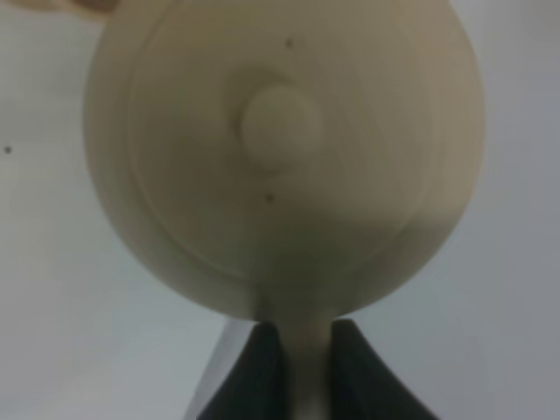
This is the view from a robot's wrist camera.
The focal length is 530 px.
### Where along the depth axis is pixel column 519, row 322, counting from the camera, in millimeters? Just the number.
372

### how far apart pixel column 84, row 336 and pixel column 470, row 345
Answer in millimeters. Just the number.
253

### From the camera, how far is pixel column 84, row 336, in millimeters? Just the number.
305

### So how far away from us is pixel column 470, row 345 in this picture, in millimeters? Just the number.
368

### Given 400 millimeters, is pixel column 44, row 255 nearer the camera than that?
Yes

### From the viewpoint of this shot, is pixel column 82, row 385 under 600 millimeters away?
Yes

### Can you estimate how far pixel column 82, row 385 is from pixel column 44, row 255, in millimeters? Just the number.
124

